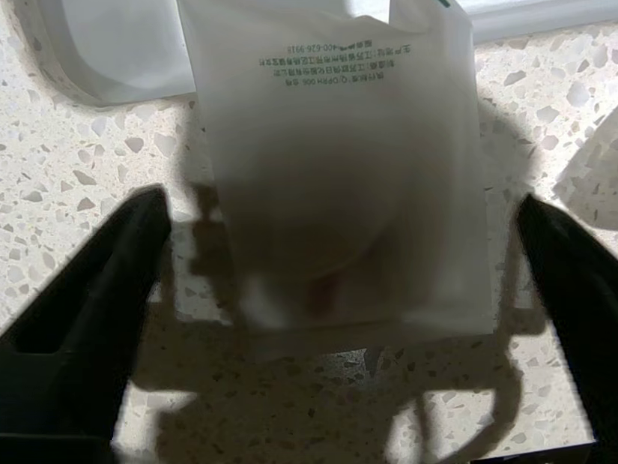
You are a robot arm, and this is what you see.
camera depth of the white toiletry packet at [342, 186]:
11.6 cm.
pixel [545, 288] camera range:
11.2 cm.
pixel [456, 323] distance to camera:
13.9 cm.
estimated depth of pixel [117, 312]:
9.4 cm.
